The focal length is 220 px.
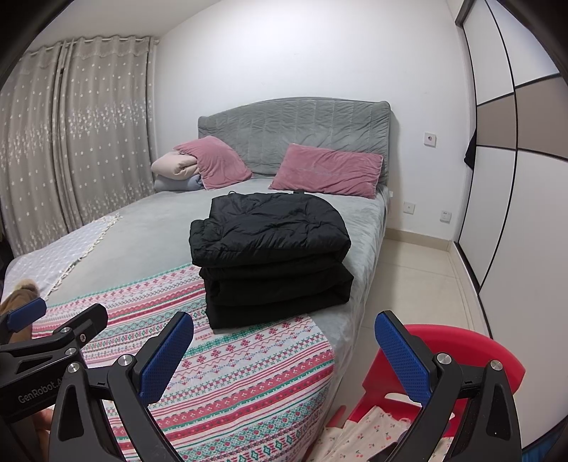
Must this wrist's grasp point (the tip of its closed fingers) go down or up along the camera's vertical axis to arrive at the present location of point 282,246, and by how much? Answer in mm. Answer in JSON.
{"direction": "up", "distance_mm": 42}

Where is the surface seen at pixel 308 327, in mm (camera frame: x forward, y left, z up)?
(412, -47, -152)

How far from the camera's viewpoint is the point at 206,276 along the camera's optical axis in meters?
0.380

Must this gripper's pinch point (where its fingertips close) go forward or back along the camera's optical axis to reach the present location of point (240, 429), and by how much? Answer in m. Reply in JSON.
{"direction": "forward", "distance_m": 0.104}

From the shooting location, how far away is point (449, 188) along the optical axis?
4.408 ft

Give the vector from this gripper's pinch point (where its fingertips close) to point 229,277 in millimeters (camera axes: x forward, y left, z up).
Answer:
(241, 97, -10)

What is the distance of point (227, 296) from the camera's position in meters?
0.383

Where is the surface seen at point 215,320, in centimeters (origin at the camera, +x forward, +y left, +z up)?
(39.8, 13.5, -13.8)

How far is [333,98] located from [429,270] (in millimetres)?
1453

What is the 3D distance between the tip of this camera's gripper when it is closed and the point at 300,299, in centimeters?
31.2

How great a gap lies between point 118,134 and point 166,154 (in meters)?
1.061

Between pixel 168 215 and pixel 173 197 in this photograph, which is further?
pixel 173 197

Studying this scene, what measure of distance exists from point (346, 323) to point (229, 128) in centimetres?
198.0

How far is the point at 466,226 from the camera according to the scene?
128.0 centimetres

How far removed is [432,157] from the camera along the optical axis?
4.309ft

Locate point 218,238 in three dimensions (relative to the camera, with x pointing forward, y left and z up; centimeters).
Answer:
(36.3, 11.4, 1.9)

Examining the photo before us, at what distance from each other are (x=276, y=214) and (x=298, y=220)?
0.149 feet

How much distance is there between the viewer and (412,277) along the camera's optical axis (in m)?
1.215

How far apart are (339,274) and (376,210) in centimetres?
73.3

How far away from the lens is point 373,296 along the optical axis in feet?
3.560

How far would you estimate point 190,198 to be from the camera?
4.524 feet

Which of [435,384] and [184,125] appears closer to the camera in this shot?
[435,384]

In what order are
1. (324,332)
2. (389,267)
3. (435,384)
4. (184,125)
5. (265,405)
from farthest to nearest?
(184,125) → (389,267) → (324,332) → (265,405) → (435,384)

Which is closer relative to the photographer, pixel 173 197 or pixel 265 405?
pixel 265 405

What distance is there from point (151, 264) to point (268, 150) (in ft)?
4.566

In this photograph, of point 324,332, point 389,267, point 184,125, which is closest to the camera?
point 324,332

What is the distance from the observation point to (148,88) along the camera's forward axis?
1.903m
